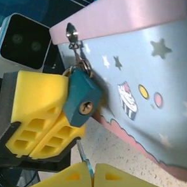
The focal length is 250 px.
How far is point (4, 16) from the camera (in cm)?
74.5
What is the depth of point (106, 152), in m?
0.37
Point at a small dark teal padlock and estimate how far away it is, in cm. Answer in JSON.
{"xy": [81, 95], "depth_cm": 13.3}
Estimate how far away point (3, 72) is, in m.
0.22
